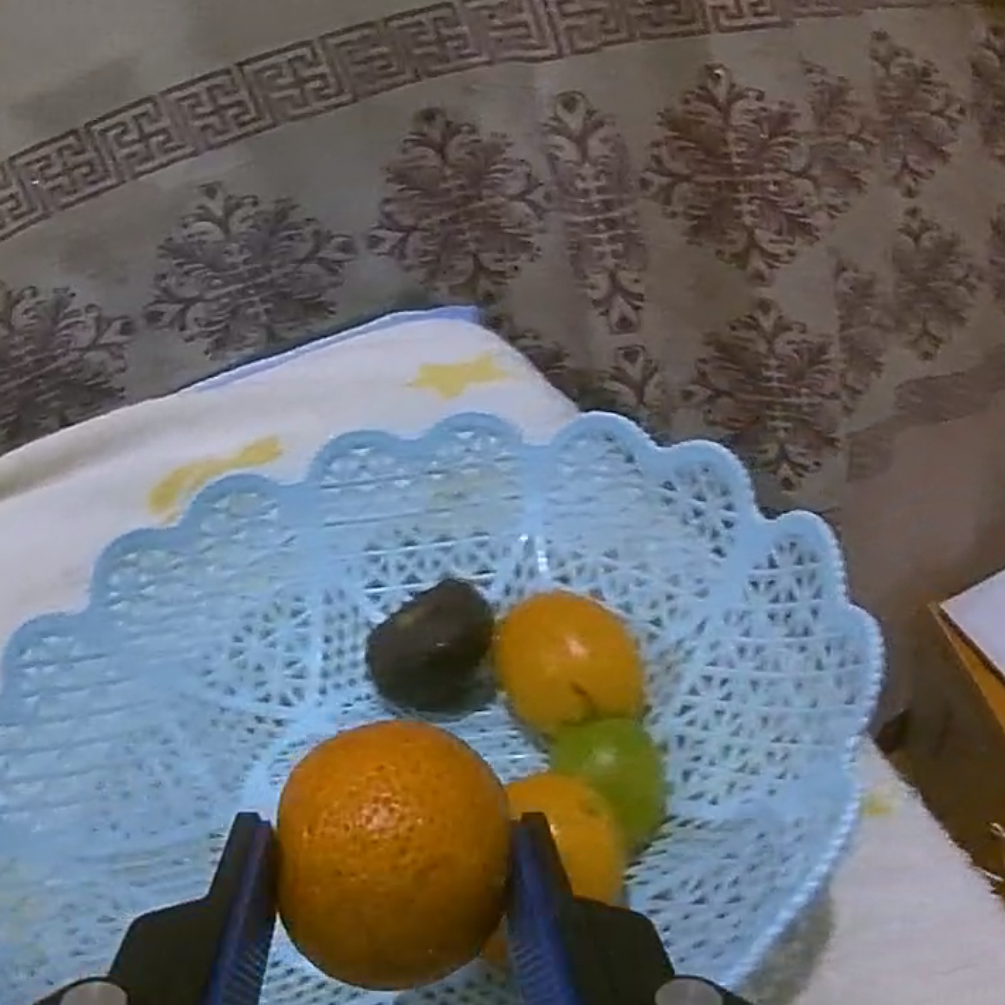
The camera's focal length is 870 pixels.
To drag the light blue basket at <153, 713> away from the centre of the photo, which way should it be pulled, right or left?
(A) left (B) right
(A)
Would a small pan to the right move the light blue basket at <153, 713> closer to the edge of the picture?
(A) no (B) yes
(B)
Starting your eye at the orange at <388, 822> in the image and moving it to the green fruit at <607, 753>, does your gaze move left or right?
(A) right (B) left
(A)
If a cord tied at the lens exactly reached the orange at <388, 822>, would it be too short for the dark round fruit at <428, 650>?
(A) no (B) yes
(B)
